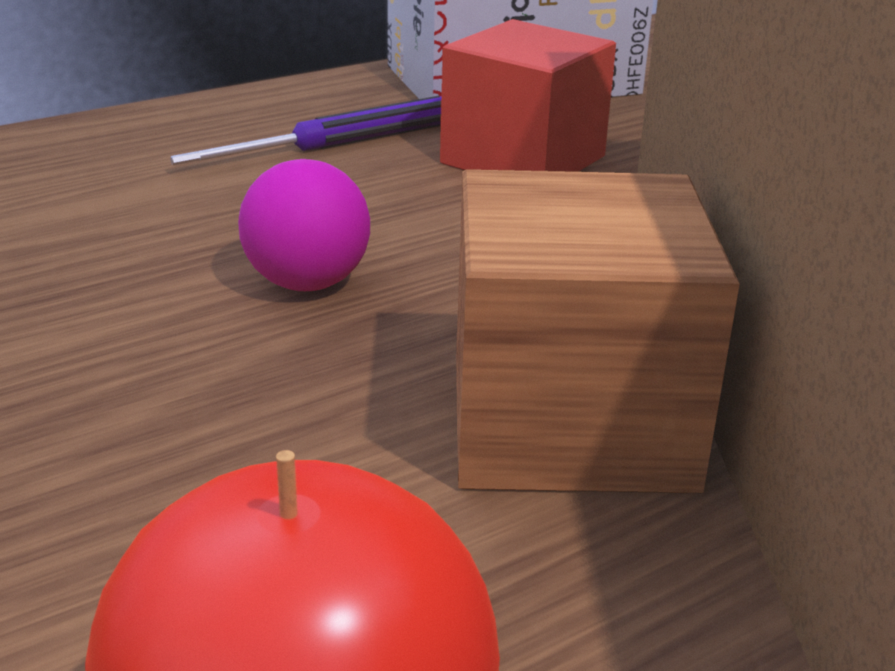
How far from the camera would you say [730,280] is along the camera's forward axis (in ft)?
0.77

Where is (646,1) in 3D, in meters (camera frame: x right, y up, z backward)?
(0.082, 0.137, -0.477)

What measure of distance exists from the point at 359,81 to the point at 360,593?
0.38 metres

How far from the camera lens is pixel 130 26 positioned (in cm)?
273.9

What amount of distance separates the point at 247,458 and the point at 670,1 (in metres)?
0.17

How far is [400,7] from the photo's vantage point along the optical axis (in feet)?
1.61

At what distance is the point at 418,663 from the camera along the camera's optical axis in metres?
0.15

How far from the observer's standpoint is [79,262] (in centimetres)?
35.2

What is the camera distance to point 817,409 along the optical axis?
214mm

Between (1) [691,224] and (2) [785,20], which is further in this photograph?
(1) [691,224]

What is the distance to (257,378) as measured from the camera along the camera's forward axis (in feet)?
0.98

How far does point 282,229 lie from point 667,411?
0.401 ft

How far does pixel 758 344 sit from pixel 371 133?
0.750 ft

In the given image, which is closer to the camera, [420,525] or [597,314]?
[420,525]

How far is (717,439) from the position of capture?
0.914 feet

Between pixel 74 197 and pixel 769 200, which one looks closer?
pixel 769 200

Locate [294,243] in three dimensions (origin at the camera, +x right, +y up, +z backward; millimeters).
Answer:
(-42, 25, -317)

